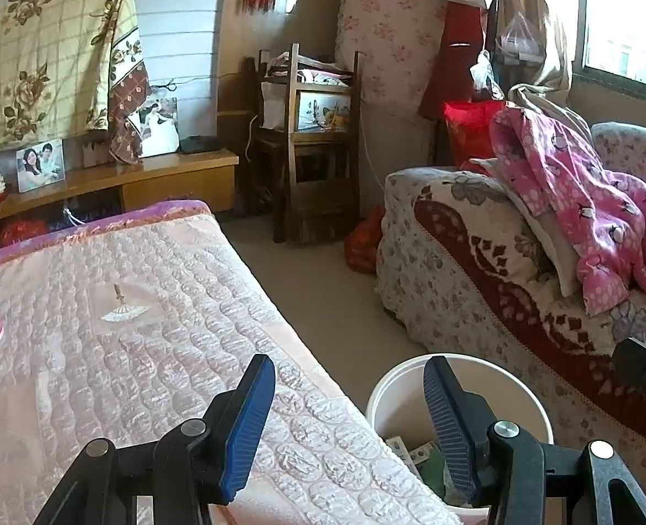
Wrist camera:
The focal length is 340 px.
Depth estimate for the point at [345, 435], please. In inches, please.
10.8 in.
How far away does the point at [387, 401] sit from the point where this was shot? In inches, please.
Roughly 18.3 in.
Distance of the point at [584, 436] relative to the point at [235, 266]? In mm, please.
761 mm or so.
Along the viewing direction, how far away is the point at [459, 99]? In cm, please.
123.1 cm from the camera.
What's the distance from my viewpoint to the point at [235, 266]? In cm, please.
The point at [235, 266] sits about 52.9 cm away.
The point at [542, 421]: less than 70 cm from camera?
Yes.
